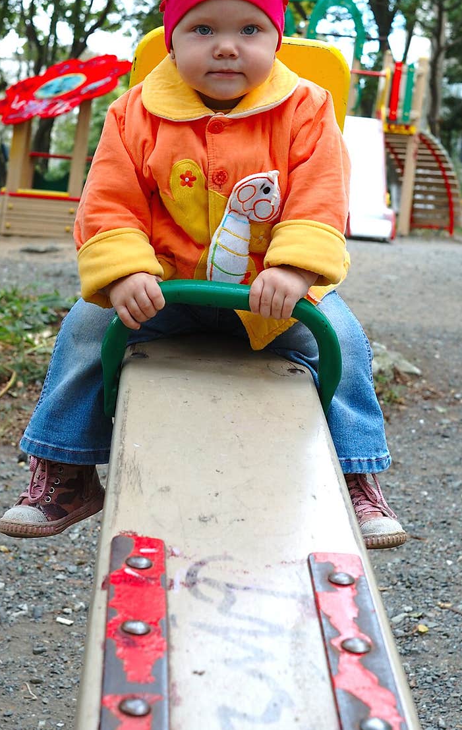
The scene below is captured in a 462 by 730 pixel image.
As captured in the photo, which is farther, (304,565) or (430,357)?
(430,357)

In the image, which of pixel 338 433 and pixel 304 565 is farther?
pixel 338 433

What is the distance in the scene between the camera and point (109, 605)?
1151mm

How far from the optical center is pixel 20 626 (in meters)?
2.65

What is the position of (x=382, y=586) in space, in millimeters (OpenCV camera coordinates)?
(462, 677, 2994)

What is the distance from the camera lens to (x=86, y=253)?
1.74 metres

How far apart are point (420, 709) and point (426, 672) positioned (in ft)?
0.60

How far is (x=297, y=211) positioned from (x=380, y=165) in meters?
8.39

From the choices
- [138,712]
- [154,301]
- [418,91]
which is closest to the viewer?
[138,712]

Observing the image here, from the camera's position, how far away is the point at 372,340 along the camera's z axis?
5.65 meters

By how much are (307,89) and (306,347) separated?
497 millimetres

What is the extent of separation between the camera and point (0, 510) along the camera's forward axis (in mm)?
3321

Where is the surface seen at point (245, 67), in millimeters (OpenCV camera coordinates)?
(26, -534, 1740)

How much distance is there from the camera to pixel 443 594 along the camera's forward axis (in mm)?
2938

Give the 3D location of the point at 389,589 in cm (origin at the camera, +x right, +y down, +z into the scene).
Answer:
(48, 68, 298)

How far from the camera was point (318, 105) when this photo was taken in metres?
1.84

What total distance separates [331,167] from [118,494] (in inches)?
30.3

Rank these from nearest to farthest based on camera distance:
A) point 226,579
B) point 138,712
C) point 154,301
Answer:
point 138,712 < point 226,579 < point 154,301

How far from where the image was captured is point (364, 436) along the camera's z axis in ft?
6.19

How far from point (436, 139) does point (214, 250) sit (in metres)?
13.3

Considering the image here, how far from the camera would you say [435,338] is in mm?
6073

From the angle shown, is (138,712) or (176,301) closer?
(138,712)

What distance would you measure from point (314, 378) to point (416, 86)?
36.1 ft
